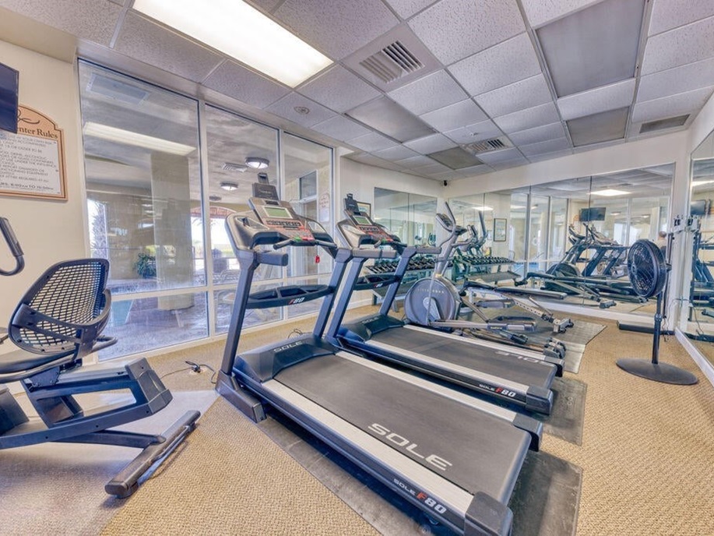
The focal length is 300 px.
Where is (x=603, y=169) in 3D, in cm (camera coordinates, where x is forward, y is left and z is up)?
(497, -421, 168)

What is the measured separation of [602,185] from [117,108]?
7385 mm

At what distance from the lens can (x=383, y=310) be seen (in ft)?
12.2

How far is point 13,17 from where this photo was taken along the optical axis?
2165mm

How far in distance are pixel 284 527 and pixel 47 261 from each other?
2.92 meters

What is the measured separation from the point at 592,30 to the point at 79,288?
3.88m

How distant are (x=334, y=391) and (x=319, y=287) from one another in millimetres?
870

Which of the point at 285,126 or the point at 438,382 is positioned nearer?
the point at 438,382

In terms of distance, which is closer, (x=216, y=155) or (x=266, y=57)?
(x=266, y=57)

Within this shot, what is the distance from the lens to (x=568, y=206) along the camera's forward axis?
19.0 ft

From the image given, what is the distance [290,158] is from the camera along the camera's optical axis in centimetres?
571

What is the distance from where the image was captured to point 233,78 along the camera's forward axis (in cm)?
302

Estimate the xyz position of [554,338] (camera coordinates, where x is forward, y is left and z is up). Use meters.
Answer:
(3.81, -2.57, -0.91)

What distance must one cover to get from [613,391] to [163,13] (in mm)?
4580

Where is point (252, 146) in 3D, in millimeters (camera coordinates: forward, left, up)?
(5123, 1758, 2070)

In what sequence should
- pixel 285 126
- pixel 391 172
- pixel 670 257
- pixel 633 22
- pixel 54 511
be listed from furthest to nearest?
pixel 391 172 → pixel 285 126 → pixel 670 257 → pixel 633 22 → pixel 54 511

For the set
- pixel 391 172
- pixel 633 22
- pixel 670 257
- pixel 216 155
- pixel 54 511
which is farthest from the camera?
pixel 391 172

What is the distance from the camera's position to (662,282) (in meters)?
2.59

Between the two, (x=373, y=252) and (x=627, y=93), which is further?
(x=627, y=93)

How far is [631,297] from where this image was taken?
3.81 meters

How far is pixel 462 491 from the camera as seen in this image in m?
1.28

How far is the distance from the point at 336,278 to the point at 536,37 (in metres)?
2.57

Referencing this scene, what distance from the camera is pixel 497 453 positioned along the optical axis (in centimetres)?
150
